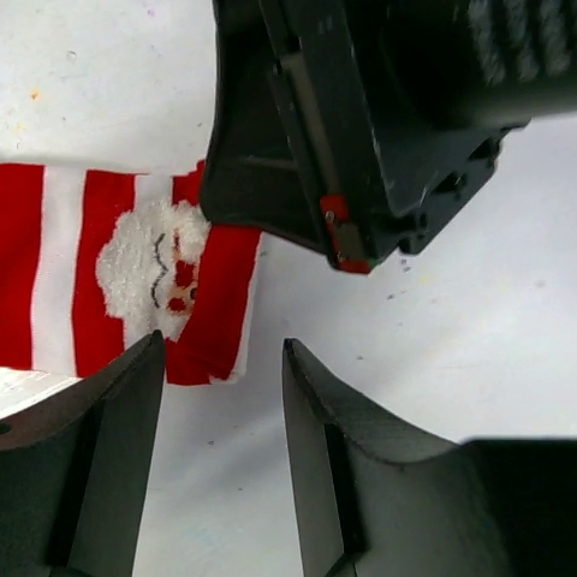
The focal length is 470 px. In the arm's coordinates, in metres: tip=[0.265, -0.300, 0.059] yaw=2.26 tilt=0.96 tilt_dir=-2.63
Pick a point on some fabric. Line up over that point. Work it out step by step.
Fabric: at (28, 267)
Where the gripper would land: (203, 342)
Offset right in the image ≈ -0.066 m
Offset up in the image ≈ 0.027 m
Image right, in the arm's axes = (cos(yaw), sin(yaw)) = (cos(2.26), sin(2.26)) = (-0.636, 0.772)
Image up, in the arm's axes = (-sin(yaw), cos(yaw)) = (-0.772, -0.636)
Move = offset right × image right + offset up × image up = -0.066 × (-0.636, 0.772) + 0.027 × (-0.772, -0.636) = (0.021, -0.068) m
Target = tip + move = (0.265, -0.300) + (0.021, -0.068) = (0.286, -0.368) m
Length of the move = √(0.021² + (-0.068)²) = 0.071 m
Already lined up (within 0.02 m)? 0.071 ≥ 0.02, so no
